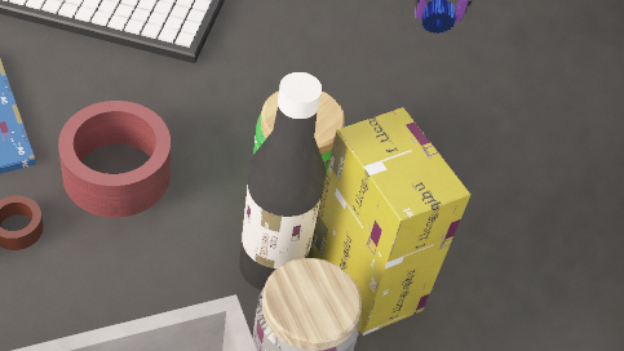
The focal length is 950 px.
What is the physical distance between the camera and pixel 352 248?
2.579 ft

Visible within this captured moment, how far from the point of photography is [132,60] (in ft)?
3.271

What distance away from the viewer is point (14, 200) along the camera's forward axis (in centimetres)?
84.5

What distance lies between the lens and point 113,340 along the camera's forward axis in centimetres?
71.1

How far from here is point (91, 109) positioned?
0.885 metres

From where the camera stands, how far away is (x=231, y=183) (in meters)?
0.911

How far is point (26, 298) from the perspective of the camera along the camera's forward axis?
31.73 inches

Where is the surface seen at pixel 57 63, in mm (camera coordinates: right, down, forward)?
(-267, -117, 981)

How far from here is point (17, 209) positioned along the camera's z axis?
85.3cm

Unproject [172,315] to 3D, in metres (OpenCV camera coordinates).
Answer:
(-0.108, 0.108, 0.730)

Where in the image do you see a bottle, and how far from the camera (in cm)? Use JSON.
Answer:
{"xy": [283, 183], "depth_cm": 72.7}
